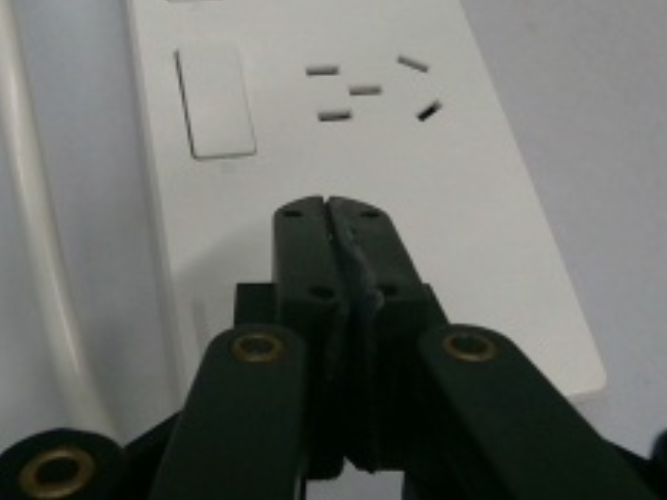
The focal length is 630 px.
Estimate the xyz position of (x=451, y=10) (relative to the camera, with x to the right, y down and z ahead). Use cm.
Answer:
(3.0, -6.1, 16.1)

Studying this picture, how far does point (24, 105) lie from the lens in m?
0.122

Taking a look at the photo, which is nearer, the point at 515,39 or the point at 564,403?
the point at 564,403

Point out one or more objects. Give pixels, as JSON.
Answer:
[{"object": "white cord", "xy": [27, 174]}]

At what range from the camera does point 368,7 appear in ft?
0.509

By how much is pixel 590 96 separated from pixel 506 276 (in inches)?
3.74

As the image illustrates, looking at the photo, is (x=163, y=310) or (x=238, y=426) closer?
(x=238, y=426)

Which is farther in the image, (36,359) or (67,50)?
(67,50)

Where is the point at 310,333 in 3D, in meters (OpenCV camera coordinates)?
(-0.003, 0.011, 0.080)

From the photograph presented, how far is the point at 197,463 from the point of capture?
0.185ft

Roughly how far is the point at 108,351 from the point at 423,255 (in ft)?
0.232

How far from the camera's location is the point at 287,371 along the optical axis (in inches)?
2.73

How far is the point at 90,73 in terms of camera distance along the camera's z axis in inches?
6.33

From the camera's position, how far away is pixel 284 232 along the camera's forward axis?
94mm

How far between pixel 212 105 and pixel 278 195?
0.025 meters

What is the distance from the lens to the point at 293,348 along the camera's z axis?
0.073 meters

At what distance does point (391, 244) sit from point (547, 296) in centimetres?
5.4

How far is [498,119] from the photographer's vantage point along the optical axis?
14.8cm
